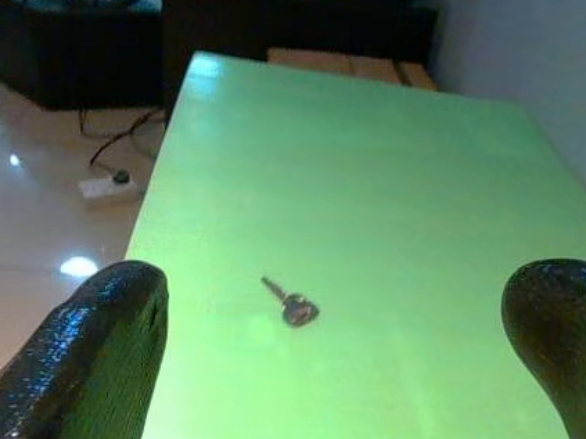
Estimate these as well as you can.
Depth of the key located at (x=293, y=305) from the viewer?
approximately 39.8 cm
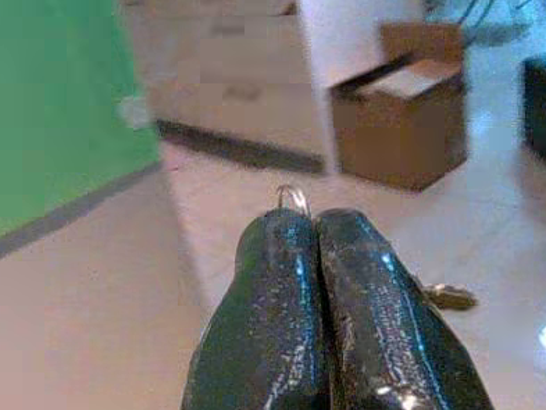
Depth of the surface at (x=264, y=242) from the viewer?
approximately 8.0 cm
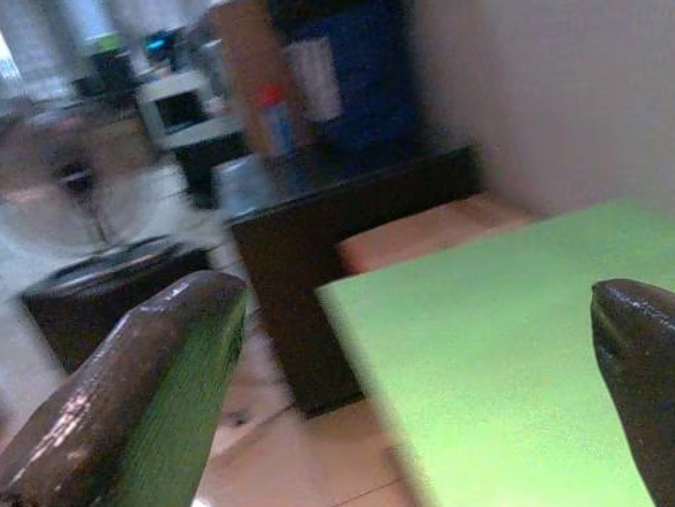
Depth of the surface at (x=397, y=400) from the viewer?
approximately 48.1 cm
